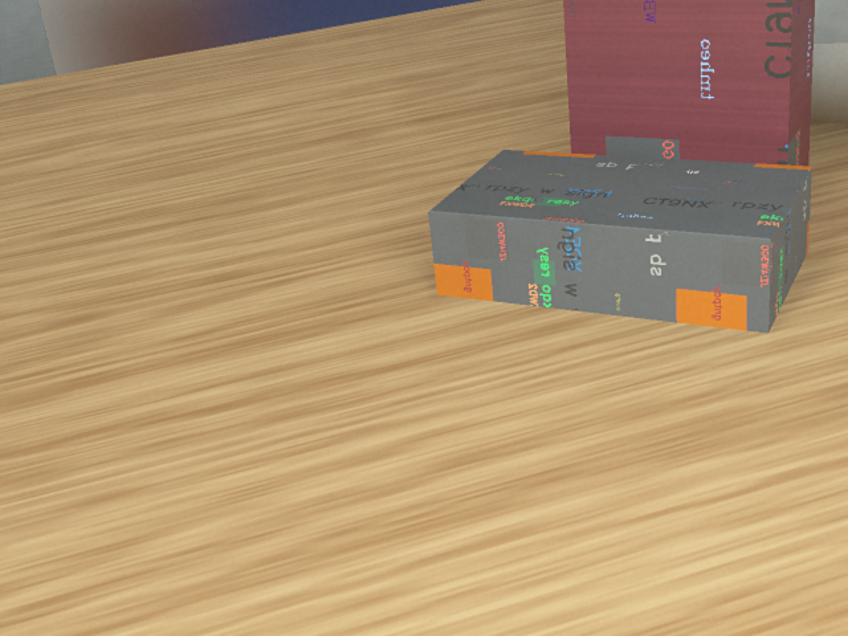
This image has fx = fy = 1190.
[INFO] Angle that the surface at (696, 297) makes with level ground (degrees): 90
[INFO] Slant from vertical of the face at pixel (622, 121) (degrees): 0
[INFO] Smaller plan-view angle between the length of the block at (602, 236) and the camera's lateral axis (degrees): 27
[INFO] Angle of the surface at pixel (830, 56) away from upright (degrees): 16
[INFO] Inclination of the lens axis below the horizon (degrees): 26
